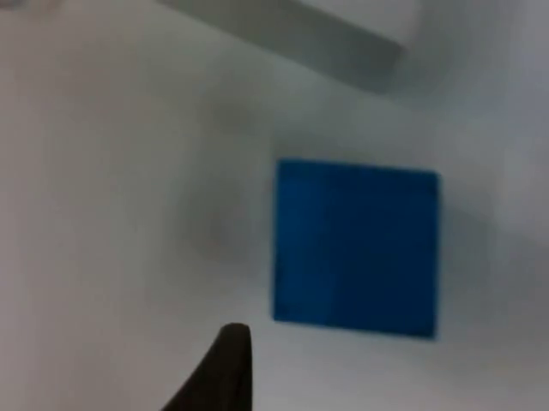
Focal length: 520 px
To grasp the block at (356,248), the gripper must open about 5 cm.
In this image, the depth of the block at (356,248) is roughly 16 cm.
